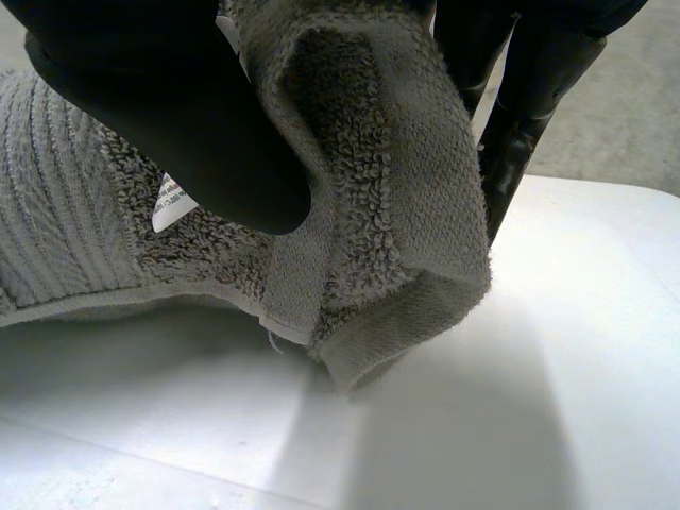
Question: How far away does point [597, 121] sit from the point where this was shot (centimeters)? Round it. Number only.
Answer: 55

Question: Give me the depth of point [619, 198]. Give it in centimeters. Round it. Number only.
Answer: 50

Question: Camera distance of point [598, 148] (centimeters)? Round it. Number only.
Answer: 56

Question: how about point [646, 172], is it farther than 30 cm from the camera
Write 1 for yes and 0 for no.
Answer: 1

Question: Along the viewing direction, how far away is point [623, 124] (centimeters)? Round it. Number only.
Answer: 54

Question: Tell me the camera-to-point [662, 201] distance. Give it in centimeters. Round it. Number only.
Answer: 49

